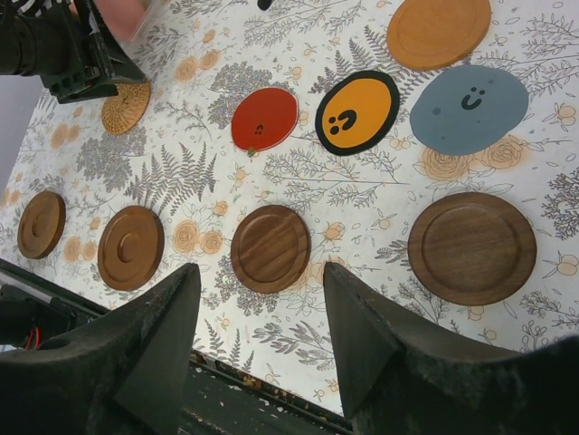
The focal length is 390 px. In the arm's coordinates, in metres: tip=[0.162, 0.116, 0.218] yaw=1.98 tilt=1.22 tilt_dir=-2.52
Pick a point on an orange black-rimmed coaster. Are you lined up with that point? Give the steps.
Orange black-rimmed coaster: pixel (356, 113)
Where the gripper would land, going straight down: (394, 305)
Error right in the picture ≈ -0.018 m
Error up in the picture ≈ 0.185 m
Picture right, in the arm's axes = (cos(yaw), sin(yaw)) = (cos(1.98), sin(1.98)) = (-0.398, 0.917)
Picture up, in the arm's axes = (-sin(yaw), cos(yaw)) = (-0.917, -0.398)
Move = error right · picture right + error up · picture up = -0.018 · (-0.398, 0.917) + 0.185 · (-0.917, -0.398) = (-0.162, -0.090) m
Target = tip + move = (0.162, 0.116) + (-0.162, -0.090) = (0.000, 0.026) m
Length of the move = √((-0.162)² + (-0.090)²) = 0.185 m
Lined up (within 0.02 m)? 0.185 ≥ 0.02, so no
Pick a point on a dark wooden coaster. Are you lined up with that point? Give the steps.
Dark wooden coaster: pixel (130, 253)
Where the gripper would land, going straight down: (394, 305)
Error right in the picture ≈ -0.316 m
Error up in the picture ≈ 0.077 m
Picture right, in the arm's axes = (cos(yaw), sin(yaw)) = (cos(1.98), sin(1.98)) = (-0.398, 0.917)
Picture up, in the arm's axes = (-sin(yaw), cos(yaw)) = (-0.917, -0.398)
Move = error right · picture right + error up · picture up = -0.316 · (-0.398, 0.917) + 0.077 · (-0.917, -0.398) = (0.055, -0.320) m
Target = tip + move = (0.162, 0.116) + (0.055, -0.320) = (0.217, -0.204) m
Length of the move = √(0.055² + (-0.320)²) = 0.325 m
Lined up (within 0.02 m)? 0.325 ≥ 0.02, so no
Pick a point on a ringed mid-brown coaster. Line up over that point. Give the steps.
Ringed mid-brown coaster: pixel (471, 236)
Where the gripper would land, going straight down: (394, 305)
Error right in the picture ≈ 0.065 m
Error up in the picture ≈ 0.050 m
Picture right, in the arm's axes = (cos(yaw), sin(yaw)) = (cos(1.98), sin(1.98)) = (-0.398, 0.917)
Picture up, in the arm's axes = (-sin(yaw), cos(yaw)) = (-0.917, -0.398)
Move = error right · picture right + error up · picture up = 0.065 · (-0.398, 0.917) + 0.050 · (-0.917, -0.398) = (-0.072, 0.040) m
Target = tip + move = (0.162, 0.116) + (-0.072, 0.040) = (0.090, 0.156) m
Length of the move = √((-0.072)² + 0.040²) = 0.082 m
Lined up before the move (within 0.02 m)? 0.082 ≥ 0.02, so no
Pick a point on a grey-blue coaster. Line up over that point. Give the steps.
Grey-blue coaster: pixel (471, 106)
Where the gripper would land, going straight down: (394, 305)
Error right in the picture ≈ 0.081 m
Error up in the picture ≈ 0.163 m
Picture right, in the arm's axes = (cos(yaw), sin(yaw)) = (cos(1.98), sin(1.98)) = (-0.398, 0.917)
Picture up, in the arm's axes = (-sin(yaw), cos(yaw)) = (-0.917, -0.398)
Move = error right · picture right + error up · picture up = 0.081 · (-0.398, 0.917) + 0.163 · (-0.917, -0.398) = (-0.182, 0.009) m
Target = tip + move = (0.162, 0.116) + (-0.182, 0.009) = (-0.020, 0.125) m
Length of the move = √((-0.182)² + 0.009²) = 0.182 m
Lined up before the move (within 0.02 m)? 0.182 ≥ 0.02, so no
